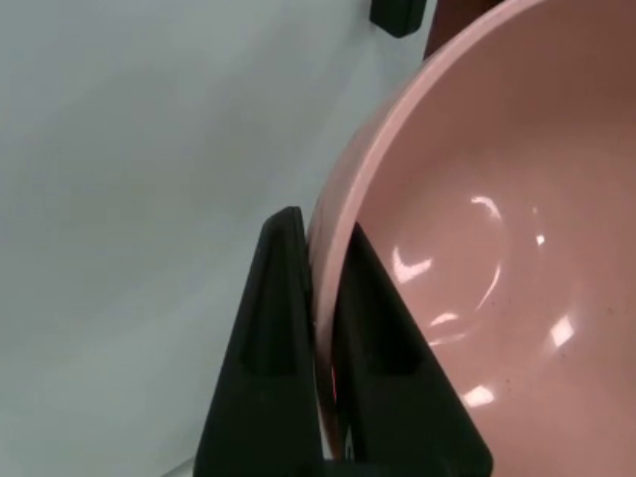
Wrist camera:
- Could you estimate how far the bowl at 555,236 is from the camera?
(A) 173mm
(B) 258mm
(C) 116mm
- A
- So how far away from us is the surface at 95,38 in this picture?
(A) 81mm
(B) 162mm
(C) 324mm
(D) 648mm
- B
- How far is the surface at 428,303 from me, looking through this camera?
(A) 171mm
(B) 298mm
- A
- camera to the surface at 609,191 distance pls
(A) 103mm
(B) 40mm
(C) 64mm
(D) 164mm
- D
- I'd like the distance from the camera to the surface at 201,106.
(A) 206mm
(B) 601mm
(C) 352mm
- A
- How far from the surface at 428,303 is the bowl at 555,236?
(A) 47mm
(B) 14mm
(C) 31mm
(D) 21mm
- A
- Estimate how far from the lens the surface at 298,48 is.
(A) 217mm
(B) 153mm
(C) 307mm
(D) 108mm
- A
